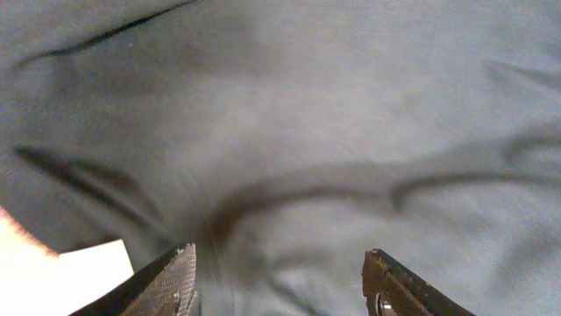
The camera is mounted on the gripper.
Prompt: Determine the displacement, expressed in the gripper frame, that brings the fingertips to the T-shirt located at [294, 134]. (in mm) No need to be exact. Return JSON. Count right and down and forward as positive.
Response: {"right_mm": 9, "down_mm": -2, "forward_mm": 108}

